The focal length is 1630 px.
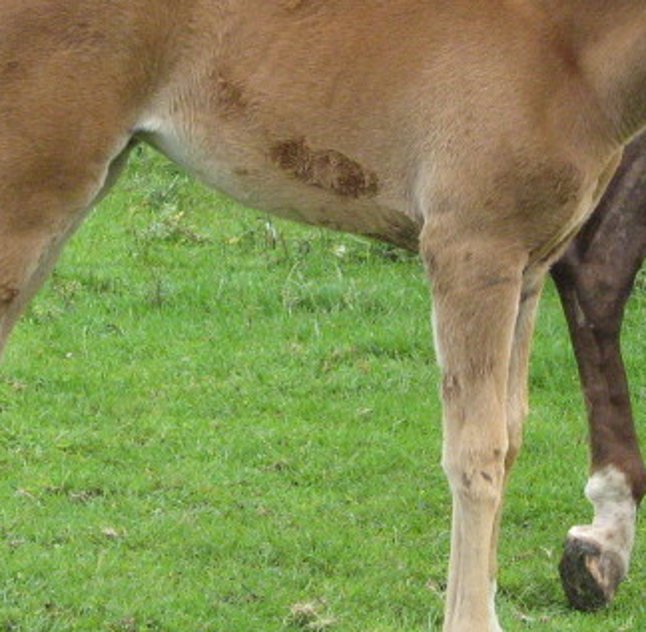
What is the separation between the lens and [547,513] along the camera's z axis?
18.2 feet

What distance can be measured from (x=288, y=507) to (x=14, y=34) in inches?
84.2

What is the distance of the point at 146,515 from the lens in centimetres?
538

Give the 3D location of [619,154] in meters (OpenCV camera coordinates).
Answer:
(0.74, -0.40, 4.09)

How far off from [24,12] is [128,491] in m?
2.09

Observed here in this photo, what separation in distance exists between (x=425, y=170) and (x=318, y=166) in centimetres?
28

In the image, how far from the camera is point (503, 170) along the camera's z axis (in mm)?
3851

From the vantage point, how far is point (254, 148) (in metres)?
4.04

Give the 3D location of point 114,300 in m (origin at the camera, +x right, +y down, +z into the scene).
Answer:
(-0.95, -0.07, 7.46)

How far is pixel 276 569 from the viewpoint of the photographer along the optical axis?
501 centimetres

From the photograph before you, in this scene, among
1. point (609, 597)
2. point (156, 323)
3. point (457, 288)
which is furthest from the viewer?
point (156, 323)

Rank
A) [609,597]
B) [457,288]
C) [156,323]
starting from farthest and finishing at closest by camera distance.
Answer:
[156,323] > [609,597] > [457,288]

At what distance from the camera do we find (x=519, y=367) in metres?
4.41

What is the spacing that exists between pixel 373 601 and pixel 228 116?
158cm

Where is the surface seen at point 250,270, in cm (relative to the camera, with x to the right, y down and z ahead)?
(-35, -22, 792)

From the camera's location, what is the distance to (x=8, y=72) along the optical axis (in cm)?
394

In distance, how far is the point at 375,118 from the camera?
13.2 feet

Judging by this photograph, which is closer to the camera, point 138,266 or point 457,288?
point 457,288

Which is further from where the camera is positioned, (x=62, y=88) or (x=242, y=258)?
(x=242, y=258)

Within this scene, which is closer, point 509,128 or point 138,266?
point 509,128

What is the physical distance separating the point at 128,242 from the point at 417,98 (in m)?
4.45

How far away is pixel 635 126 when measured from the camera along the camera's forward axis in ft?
13.1

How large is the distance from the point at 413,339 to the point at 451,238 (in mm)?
3275
